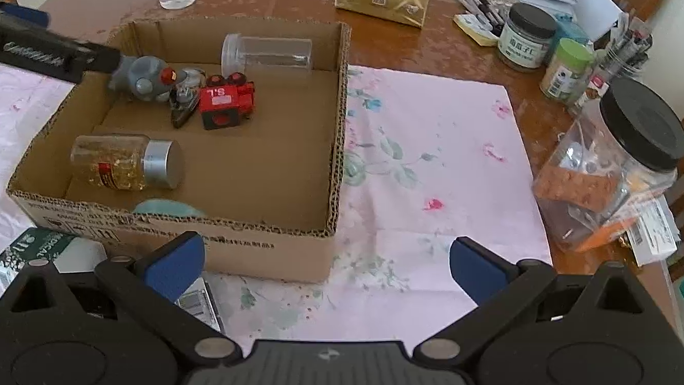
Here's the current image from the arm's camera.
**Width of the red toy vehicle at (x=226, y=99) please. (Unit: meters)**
0.050m

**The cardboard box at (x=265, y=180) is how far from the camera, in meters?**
0.310m

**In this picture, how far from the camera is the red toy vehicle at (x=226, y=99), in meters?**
0.334m

